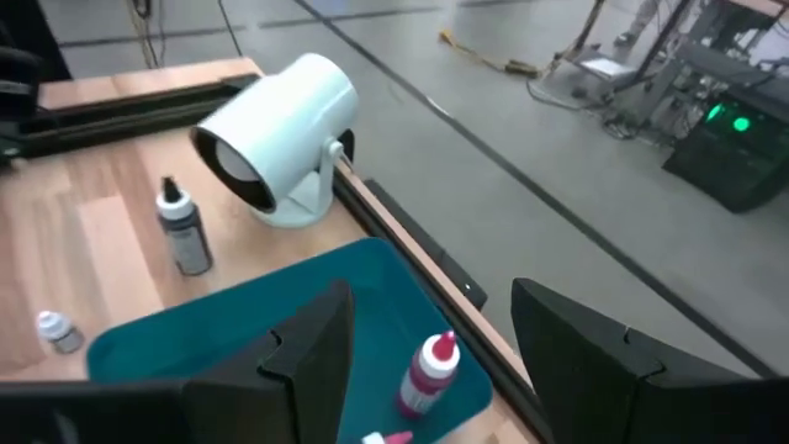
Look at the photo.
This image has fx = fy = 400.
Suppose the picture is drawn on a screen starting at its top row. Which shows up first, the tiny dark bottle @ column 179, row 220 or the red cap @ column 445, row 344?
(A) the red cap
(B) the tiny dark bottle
B

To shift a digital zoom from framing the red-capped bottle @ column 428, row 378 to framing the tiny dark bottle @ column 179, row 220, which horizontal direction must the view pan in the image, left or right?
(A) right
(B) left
B

